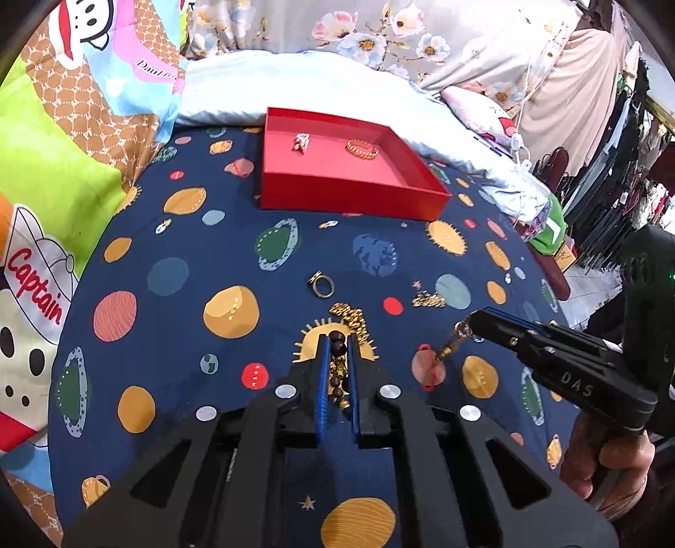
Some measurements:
Measured from the camera, the spot at pixel (180, 196) is 0.256 m away.
From the lens, the spot at pixel (292, 181) is about 0.253 m away.
The camera depth at the spot at pixel (184, 301) is 0.184 m.
Compared with the spot at pixel (126, 208), the spot at pixel (462, 148) is farther from the lens by 0.376 m.
Measured point to point, the spot at pixel (292, 181) and the spot at pixel (462, 148) are 0.581 m apart.
